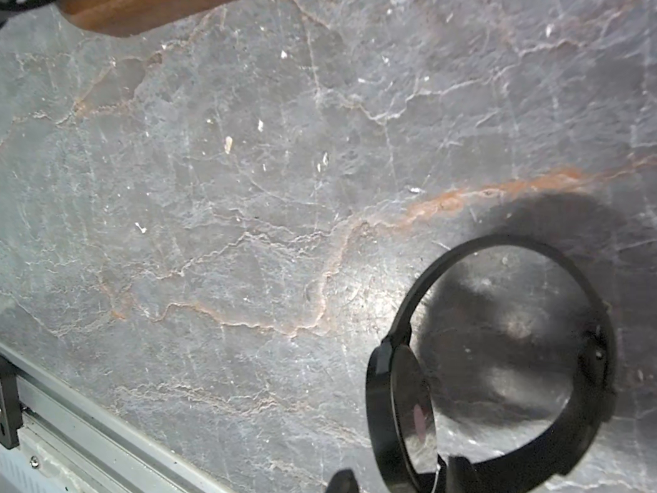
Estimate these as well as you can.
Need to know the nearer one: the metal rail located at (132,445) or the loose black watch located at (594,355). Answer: the loose black watch
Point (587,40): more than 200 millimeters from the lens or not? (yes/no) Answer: no
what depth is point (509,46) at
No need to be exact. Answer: 11 centimeters
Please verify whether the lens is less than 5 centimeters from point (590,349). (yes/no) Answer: no
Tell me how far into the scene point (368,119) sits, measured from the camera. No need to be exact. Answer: 14 centimeters
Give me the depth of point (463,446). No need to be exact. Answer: 14 centimeters
